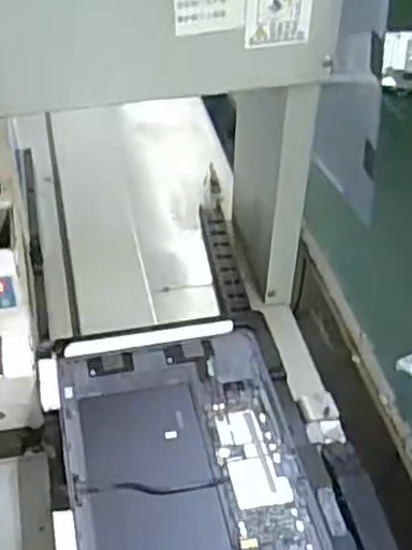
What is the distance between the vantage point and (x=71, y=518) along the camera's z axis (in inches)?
18.31

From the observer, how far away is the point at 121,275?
0.761m

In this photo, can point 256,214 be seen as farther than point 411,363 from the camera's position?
Yes

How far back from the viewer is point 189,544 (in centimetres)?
46.5

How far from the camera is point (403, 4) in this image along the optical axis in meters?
1.113

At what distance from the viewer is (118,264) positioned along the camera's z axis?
2.532 ft

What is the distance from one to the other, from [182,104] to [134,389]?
623 mm

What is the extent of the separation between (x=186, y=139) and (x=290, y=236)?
0.346 m

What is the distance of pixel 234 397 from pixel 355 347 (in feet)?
0.527

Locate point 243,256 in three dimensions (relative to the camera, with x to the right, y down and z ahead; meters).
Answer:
(0.041, -0.019, 0.817)

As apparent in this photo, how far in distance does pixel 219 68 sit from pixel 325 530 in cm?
33.8

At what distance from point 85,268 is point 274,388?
0.279 m

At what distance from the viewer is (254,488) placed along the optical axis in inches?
19.48

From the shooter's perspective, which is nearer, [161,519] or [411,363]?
[161,519]

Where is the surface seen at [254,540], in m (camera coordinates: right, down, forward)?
(0.033, 0.179, 0.466)

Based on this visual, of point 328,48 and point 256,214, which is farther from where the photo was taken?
point 256,214

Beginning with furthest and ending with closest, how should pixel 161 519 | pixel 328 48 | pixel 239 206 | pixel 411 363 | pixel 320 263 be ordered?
pixel 239 206 > pixel 320 263 > pixel 411 363 > pixel 328 48 > pixel 161 519

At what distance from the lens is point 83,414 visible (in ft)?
1.776

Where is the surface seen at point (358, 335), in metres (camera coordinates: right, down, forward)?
(0.140, 0.057, 0.667)

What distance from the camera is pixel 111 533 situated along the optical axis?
468 mm

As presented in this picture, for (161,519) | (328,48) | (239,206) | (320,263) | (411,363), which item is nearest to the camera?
(161,519)

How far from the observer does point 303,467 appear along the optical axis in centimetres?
50.6
